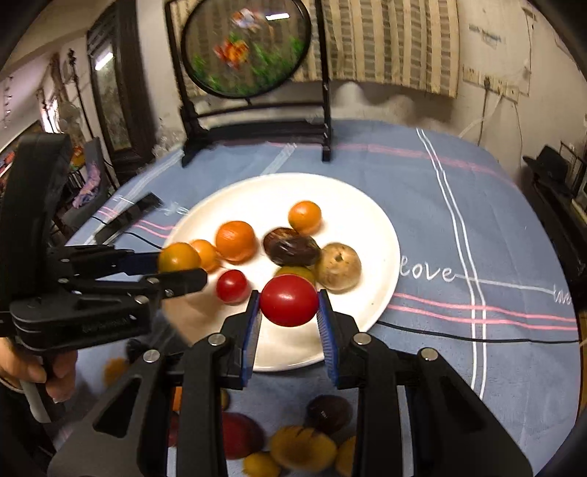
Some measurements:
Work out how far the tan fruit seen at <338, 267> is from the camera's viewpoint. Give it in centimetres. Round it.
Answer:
19 centimetres
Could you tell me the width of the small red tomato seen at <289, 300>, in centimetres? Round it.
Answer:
3 centimetres
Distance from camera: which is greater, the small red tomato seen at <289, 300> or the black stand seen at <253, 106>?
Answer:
The black stand
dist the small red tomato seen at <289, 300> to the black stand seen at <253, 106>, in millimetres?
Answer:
462 millimetres
